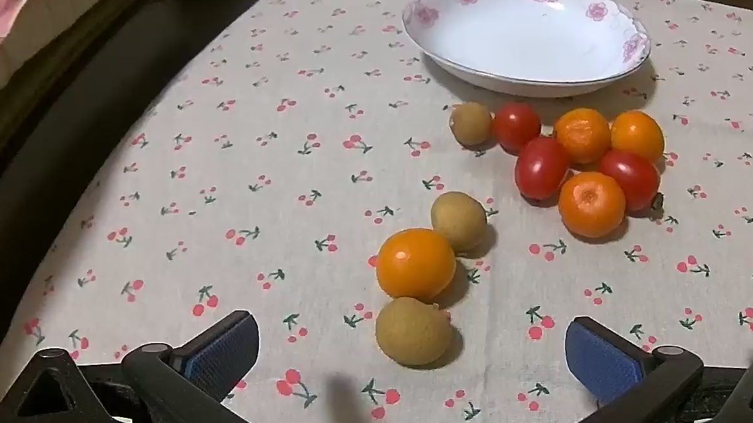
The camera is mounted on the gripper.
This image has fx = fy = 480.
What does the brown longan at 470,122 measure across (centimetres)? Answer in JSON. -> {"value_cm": 2.5}
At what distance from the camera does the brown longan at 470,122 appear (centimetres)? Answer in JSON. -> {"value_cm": 27.9}
